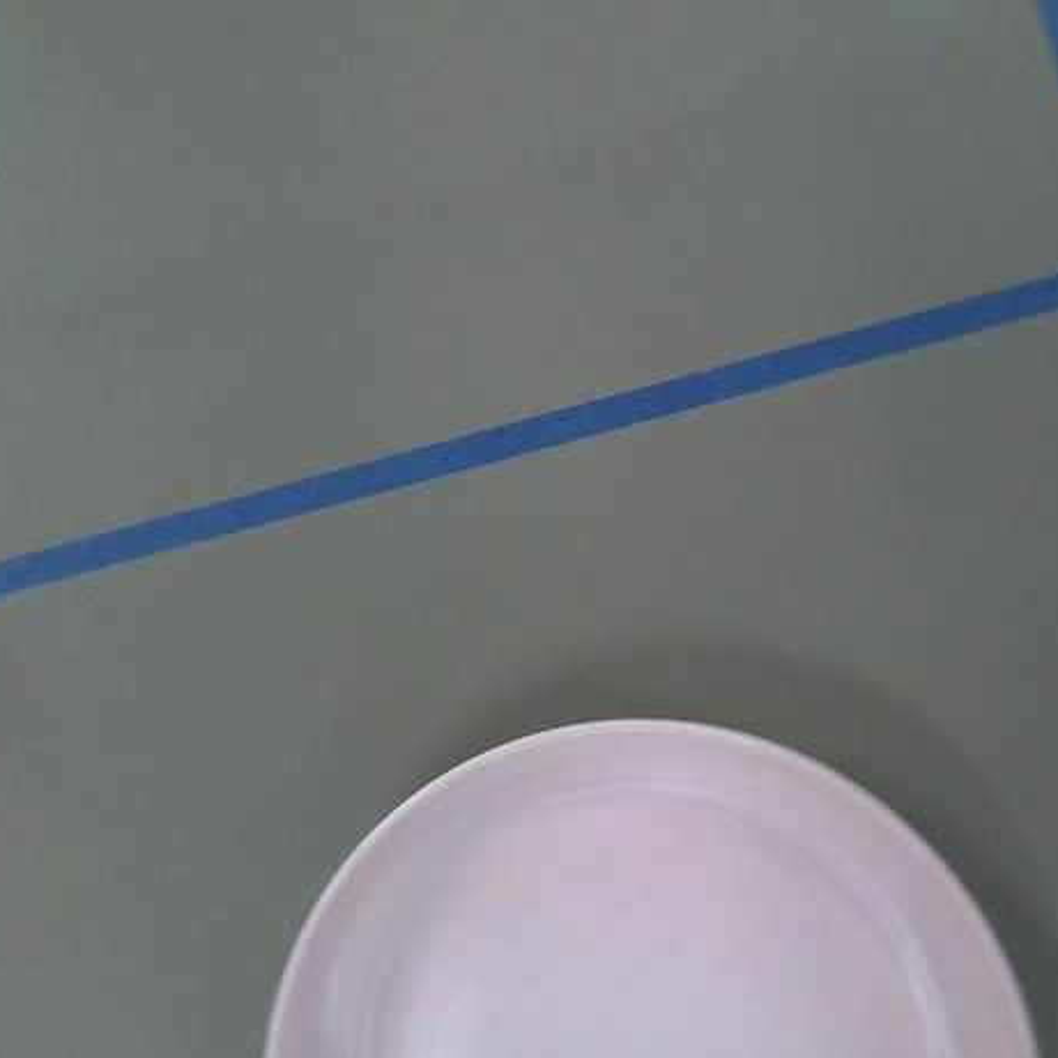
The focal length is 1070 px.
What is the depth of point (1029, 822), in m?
0.30
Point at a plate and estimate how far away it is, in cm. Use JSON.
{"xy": [619, 909], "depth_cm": 30.2}
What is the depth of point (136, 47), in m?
0.33
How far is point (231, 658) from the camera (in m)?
0.32
